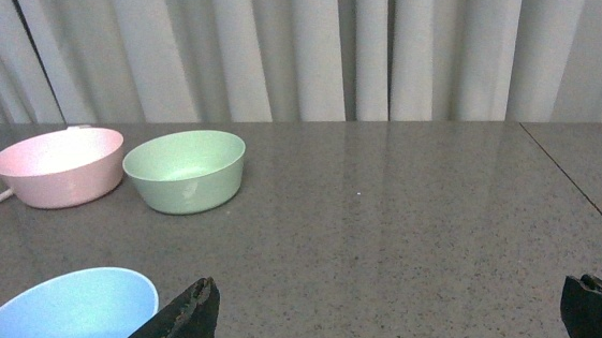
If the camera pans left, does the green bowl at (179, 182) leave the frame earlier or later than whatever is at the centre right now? later
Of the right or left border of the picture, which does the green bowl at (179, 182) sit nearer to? left
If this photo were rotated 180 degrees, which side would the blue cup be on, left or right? right
